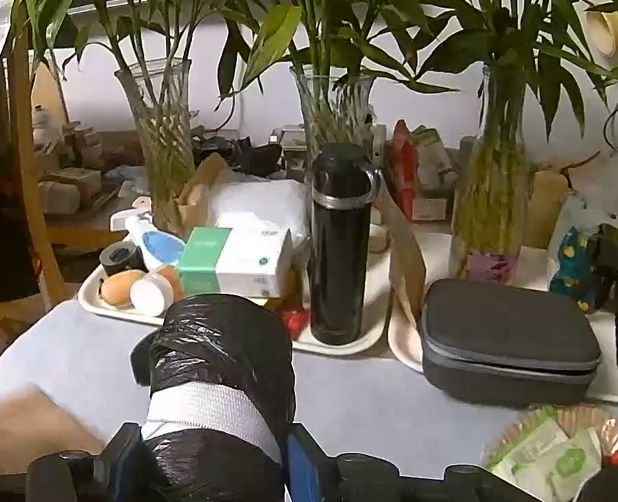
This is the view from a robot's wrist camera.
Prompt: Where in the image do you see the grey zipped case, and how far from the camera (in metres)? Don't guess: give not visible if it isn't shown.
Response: [506, 344], 0.501 m

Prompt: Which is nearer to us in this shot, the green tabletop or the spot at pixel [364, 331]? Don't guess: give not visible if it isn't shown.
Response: not visible

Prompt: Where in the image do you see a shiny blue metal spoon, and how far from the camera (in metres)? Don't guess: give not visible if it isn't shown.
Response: not visible

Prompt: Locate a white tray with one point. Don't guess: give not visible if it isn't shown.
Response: [369, 337]

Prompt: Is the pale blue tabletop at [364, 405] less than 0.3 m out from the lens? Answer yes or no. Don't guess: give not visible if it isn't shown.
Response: no

